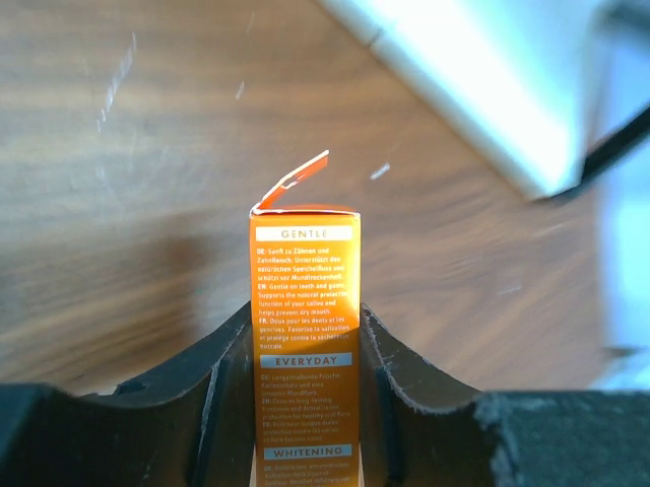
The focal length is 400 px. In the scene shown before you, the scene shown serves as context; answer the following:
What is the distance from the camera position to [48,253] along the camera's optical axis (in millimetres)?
165

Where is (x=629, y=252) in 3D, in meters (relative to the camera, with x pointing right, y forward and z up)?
(0.397, 0.522, -0.007)

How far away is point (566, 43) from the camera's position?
1.227 feet

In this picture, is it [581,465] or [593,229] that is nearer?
[581,465]

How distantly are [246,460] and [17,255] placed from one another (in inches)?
5.08

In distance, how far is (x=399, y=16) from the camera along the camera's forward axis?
245 mm

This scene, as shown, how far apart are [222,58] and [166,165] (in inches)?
2.59

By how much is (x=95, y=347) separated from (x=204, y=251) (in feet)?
0.214

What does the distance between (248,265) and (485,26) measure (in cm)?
25.5

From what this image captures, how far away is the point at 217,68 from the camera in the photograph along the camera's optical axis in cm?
20.5

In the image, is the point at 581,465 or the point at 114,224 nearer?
the point at 581,465

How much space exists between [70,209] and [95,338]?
0.058 metres

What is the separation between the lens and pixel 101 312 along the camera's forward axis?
0.581 ft

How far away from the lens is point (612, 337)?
53.5cm

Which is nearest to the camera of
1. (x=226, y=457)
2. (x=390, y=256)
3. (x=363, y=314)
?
(x=226, y=457)

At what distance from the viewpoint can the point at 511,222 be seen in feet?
1.226

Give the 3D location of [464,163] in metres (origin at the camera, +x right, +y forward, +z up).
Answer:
(0.111, 0.329, 0.069)

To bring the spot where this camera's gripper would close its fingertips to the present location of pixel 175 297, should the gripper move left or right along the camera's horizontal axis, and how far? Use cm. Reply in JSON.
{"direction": "left", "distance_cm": 6.9}

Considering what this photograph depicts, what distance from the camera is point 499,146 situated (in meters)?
0.320

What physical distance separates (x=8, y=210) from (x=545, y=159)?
0.384 meters

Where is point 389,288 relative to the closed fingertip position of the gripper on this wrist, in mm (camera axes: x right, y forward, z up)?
(49, 134, -5)

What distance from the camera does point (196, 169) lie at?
20.0 cm

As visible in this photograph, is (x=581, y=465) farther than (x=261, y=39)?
No

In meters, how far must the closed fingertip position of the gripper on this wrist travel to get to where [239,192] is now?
0.095

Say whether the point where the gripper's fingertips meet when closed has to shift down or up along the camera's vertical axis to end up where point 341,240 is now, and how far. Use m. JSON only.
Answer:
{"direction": "up", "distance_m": 0.026}

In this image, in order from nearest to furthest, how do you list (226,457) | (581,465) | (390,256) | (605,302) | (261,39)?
(581,465) → (226,457) → (261,39) → (390,256) → (605,302)

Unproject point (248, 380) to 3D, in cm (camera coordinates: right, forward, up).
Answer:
(-2.3, 10.8, -3.7)
